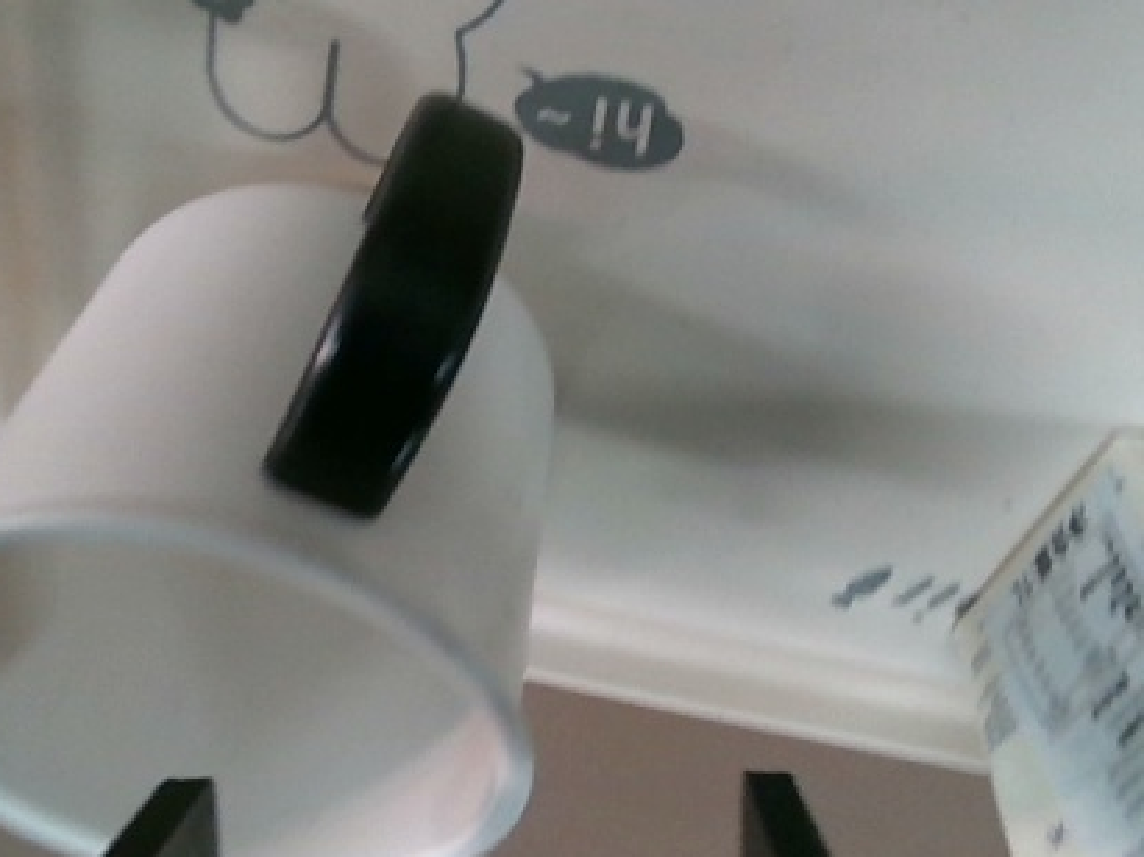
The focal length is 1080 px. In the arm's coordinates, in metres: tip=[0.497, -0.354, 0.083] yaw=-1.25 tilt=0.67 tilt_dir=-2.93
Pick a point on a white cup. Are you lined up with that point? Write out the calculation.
White cup: at (126, 610)
Spot straight below the gripper: (483, 814)
Gap right in the picture ≈ -0.072 m
Gap up in the picture ≈ -0.007 m, after correcting for the viewing angle (in raw pixels, the point is above the landing spot)
Picture right, in the arm's axes = (cos(yaw), sin(yaw)) = (cos(-1.25), sin(-1.25)) = (0.315, -0.949)
Picture up, in the arm's axes = (-sin(yaw), cos(yaw)) = (0.949, 0.315)
Move = gap right × picture right + gap up × picture up = -0.072 × (0.315, -0.949) + (-0.007) × (0.949, 0.315) = (-0.029, 0.066) m
Goal = tip + move = (0.497, -0.354) + (-0.029, 0.066) = (0.468, -0.288) m
Distance to move = √((-0.029)² + 0.066²) = 0.072 m
Lined up (within 0.02 m)? 0.072 ≥ 0.02, so no
